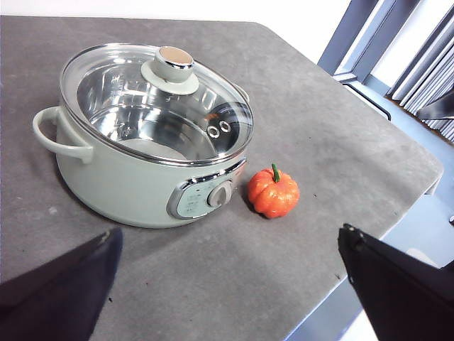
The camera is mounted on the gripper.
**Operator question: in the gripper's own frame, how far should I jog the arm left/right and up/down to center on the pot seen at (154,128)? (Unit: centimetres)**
Left by 12.6 centimetres / down by 4.7 centimetres

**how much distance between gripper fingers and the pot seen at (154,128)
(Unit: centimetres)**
Approximately 42.3 centimetres

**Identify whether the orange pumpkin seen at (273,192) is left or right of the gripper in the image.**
Right

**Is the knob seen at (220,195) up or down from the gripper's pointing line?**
Down

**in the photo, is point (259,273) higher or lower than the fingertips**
Lower

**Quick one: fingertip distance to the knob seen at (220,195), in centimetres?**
Approximately 26.3 centimetres

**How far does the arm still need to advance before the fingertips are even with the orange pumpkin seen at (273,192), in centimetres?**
Approximately 33.6 centimetres

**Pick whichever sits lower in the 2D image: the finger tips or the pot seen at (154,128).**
The finger tips

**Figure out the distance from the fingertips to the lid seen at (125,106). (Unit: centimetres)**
Approximately 39.6 centimetres

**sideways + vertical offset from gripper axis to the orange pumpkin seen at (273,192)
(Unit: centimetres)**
Right by 6.3 centimetres / down by 13.2 centimetres

